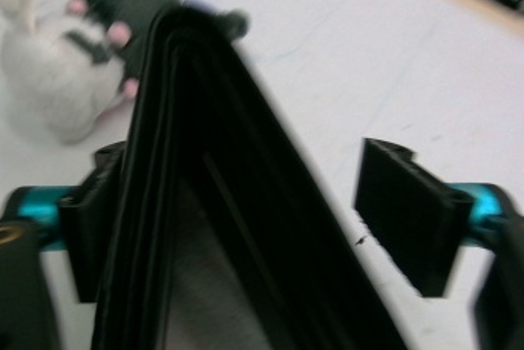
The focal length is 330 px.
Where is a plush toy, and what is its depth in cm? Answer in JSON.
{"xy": [60, 65], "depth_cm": 14.2}
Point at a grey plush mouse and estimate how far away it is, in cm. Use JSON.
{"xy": [126, 13], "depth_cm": 15.9}
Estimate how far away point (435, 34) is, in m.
0.27
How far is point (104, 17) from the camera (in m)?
0.16
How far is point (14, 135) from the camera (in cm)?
17.6
